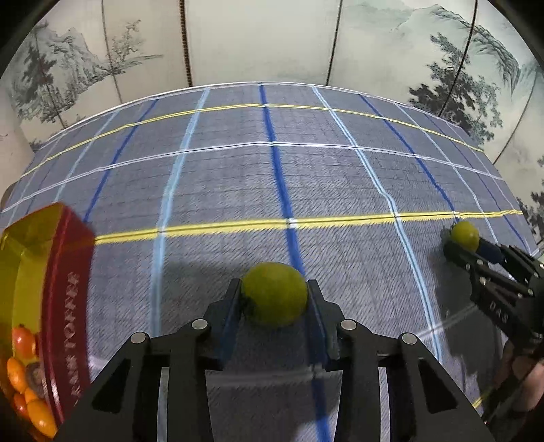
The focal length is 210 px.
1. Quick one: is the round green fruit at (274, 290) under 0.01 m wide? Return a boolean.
false
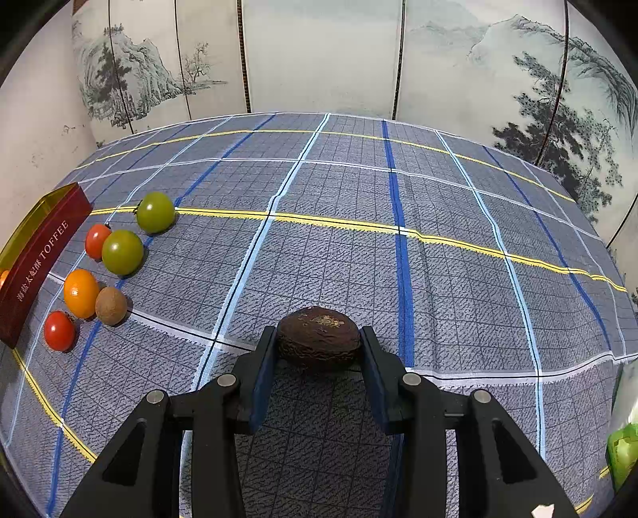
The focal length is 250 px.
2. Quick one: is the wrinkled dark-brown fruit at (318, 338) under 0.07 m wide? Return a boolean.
true
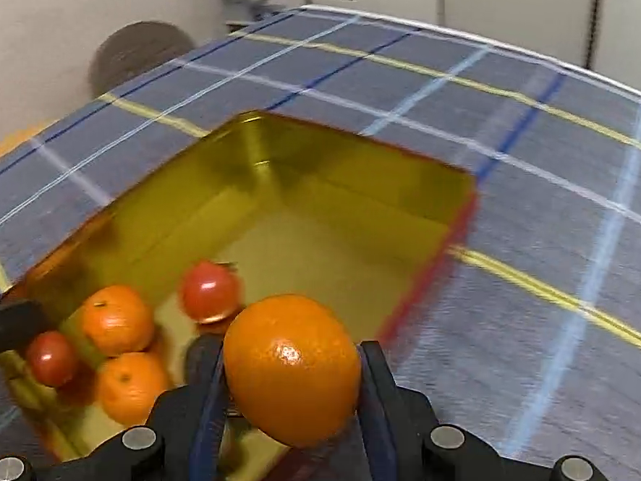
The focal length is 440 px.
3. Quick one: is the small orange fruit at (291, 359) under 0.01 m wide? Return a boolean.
false
